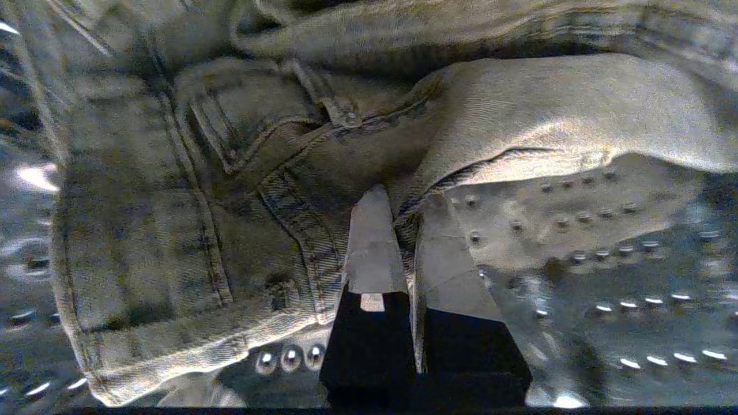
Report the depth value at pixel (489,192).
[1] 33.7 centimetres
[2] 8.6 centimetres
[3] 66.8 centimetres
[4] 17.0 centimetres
[4] 17.0 centimetres

